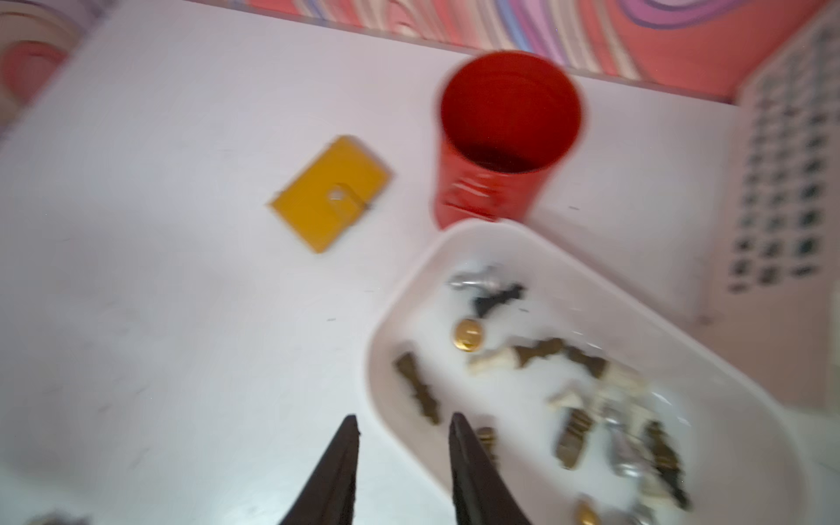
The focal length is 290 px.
1. which way to slide the yellow wallet so it lines up with the gripper, left or right in the photo?
right
2. With the gripper not moving, is it right or left that the red cup must go in the image to align with it?
left
3. If the gripper has to avoid the red cup, which way should it move vertically in the image, up or down?
down
